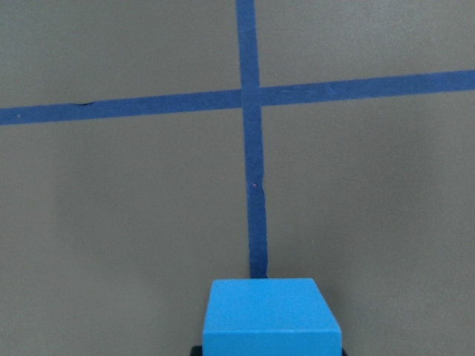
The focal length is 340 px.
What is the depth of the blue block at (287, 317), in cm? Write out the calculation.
Physical size: about 4.8 cm
Endpoints: (205, 317), (334, 317)
Apparent size = 334 - 205 = 129 px
Distance from the camera = focal length * physical size / apparent size = 340 * 4.8 / 129 = 12.7 cm
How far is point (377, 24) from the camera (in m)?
0.175
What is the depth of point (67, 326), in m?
0.198
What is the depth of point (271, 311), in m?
0.133
